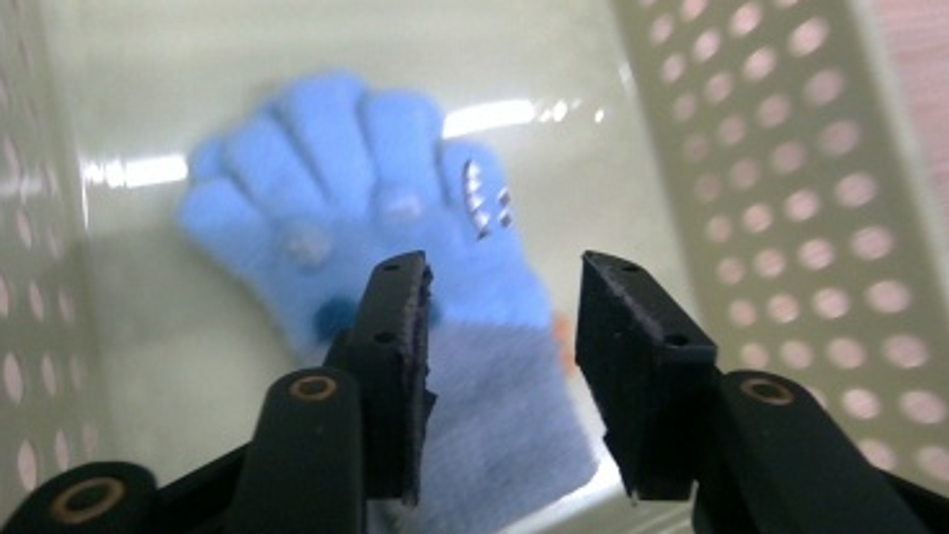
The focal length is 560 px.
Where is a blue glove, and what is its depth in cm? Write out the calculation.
Location: (333, 189)
Edges: (274, 101), (553, 497)
Apparent size = √((553 − 274)² + (497 − 101)²) = 484 px
True size ≈ 13.3 cm
Depth = focal length × true size / apparent size = 560 × 13.3 / 484 = 15.4 cm
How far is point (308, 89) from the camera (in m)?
0.163
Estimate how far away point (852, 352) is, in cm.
16.2
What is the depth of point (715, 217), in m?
0.196
